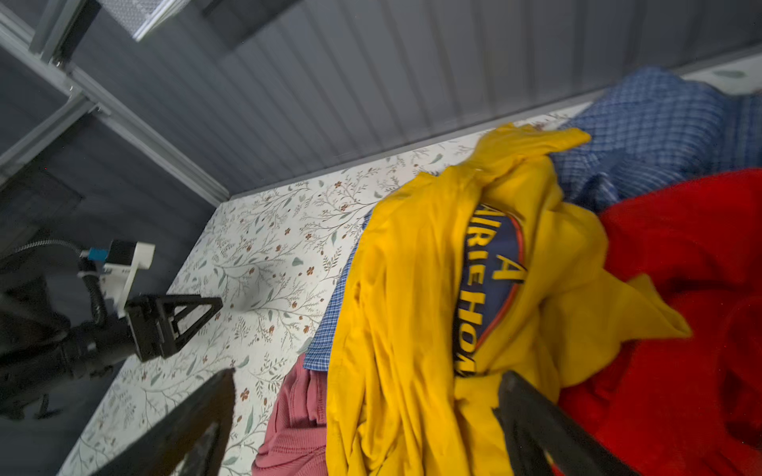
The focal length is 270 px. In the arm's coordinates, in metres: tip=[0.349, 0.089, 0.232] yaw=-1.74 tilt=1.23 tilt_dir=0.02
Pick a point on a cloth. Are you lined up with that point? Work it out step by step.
Cloth: pixel (411, 419)
Spot straight below the gripper: (452, 426)
Offset right in the image ≈ -0.034 m
Offset up in the image ≈ 0.008 m
Image right, in the arm's axes = (cos(yaw), sin(yaw)) = (cos(-1.74), sin(-1.74)) = (-0.168, -0.986)
Image up, in the arm's axes = (-sin(yaw), cos(yaw)) = (0.986, -0.168)
Move = offset right × image right + offset up × image up = -0.034 × (-0.168, -0.986) + 0.008 × (0.986, -0.168) = (0.014, 0.032) m
Target = tip + move = (0.349, 0.089) + (0.014, 0.032) = (0.363, 0.121) m
Distance to move = √(0.014² + 0.032²) = 0.035 m
Lined up (within 0.02 m)? 0.035 ≥ 0.02, so no
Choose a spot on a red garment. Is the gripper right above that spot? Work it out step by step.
Red garment: pixel (670, 407)
Spot straight below the gripper: (452, 426)
Offset right in the image ≈ 0.116 m
Offset up in the image ≈ 0.003 m
Image right, in the arm's axes = (cos(yaw), sin(yaw)) = (cos(-1.74), sin(-1.74)) = (-0.168, -0.986)
Image up, in the arm's axes = (-sin(yaw), cos(yaw)) = (0.986, -0.168)
Move = offset right × image right + offset up × image up = 0.116 × (-0.168, -0.986) + 0.003 × (0.986, -0.168) = (-0.017, -0.115) m
Target = tip + move = (0.349, 0.089) + (-0.017, -0.115) = (0.332, -0.026) m
Distance to move = √((-0.017)² + (-0.115)²) = 0.116 m
Lined up (within 0.02 m)? 0.116 ≥ 0.02, so no
